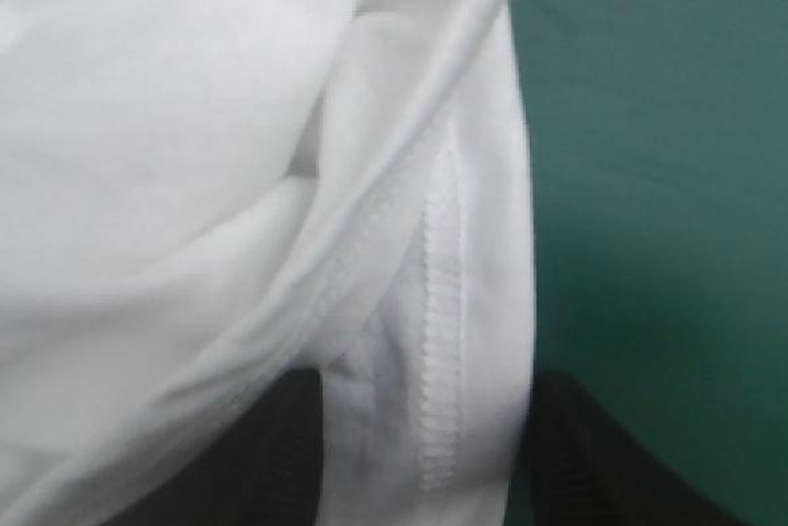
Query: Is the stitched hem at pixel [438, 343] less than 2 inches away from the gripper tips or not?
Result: yes
